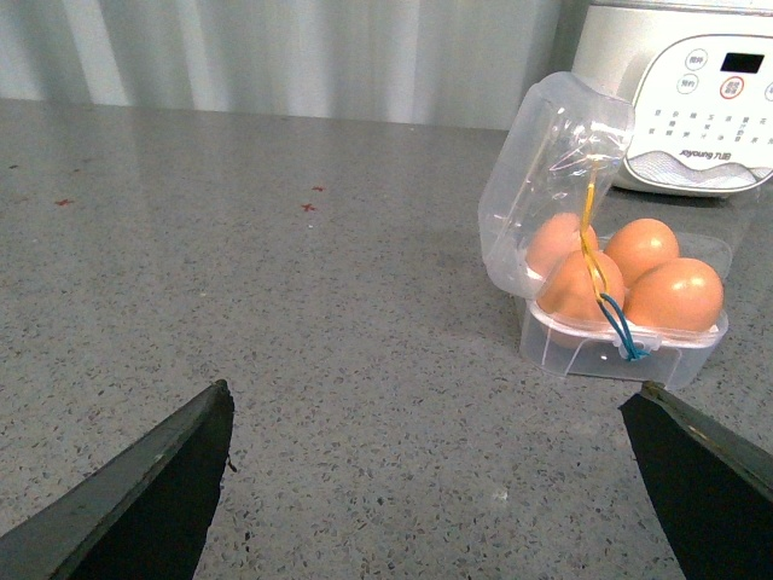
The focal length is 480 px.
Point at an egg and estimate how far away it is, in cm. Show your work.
Pixel: (680, 295)
Endpoints: (671, 329), (678, 259)
Size in pixels = sqrt((678 - 671)**2 + (329 - 259)**2) = 70 px
True size ~ 3.6 cm
Distance from the camera = focal length * true size / size in pixels = 480 * 3.6 / 70 = 24.7 cm
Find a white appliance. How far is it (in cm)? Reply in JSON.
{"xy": [691, 61], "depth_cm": 42.0}
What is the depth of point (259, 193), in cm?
45.7
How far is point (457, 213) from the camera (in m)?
0.44
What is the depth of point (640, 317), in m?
0.25
